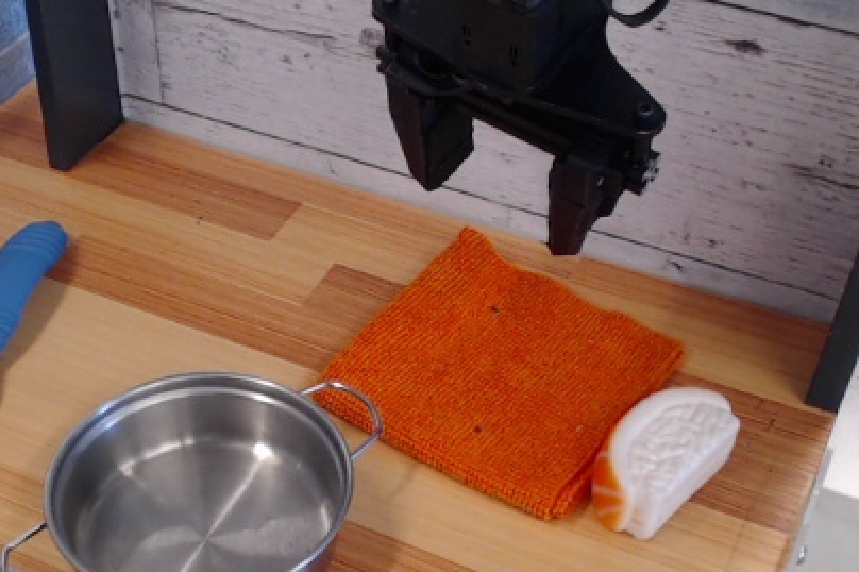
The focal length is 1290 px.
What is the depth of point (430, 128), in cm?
42.8
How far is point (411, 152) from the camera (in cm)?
44.0
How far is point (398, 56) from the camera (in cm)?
41.6
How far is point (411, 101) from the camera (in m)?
0.416
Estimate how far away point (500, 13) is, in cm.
36.2
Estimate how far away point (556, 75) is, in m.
0.385
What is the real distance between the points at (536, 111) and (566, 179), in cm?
2.6
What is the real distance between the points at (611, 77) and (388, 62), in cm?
8.0
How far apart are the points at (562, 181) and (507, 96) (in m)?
0.031
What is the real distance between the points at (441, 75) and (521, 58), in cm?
5.0
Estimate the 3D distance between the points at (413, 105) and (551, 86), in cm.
5.2
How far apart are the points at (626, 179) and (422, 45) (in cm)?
7.5
